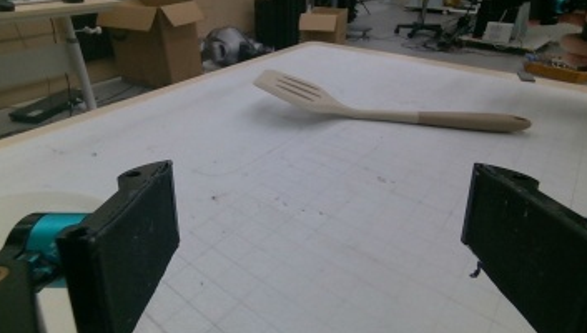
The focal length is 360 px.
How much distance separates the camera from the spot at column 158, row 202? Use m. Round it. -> Roughly 0.09 m.
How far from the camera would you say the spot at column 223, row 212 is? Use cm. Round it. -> Roughly 28 cm.
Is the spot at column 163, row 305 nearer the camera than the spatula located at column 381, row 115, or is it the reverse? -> The spot at column 163, row 305.
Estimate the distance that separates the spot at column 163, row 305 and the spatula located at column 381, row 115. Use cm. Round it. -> Roughly 31 cm.
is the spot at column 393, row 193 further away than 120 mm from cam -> Yes.
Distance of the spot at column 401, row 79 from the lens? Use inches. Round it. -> Roughly 22 in.
